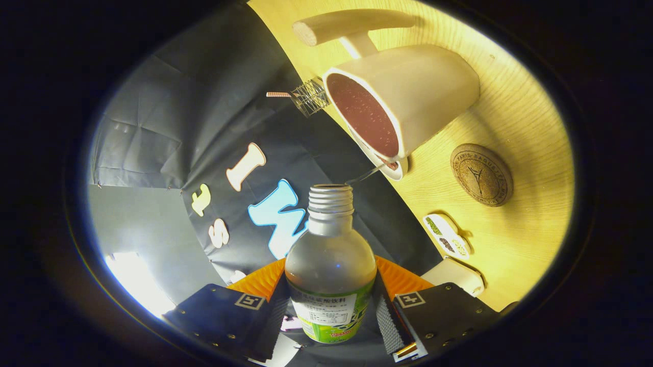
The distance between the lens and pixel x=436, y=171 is 9.3 inches.
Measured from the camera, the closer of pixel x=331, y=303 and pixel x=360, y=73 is pixel x=360, y=73.
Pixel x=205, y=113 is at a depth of 25.3 inches.
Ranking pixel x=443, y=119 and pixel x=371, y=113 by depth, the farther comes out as pixel x=371, y=113.
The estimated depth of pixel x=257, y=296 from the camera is 2.6 inches.
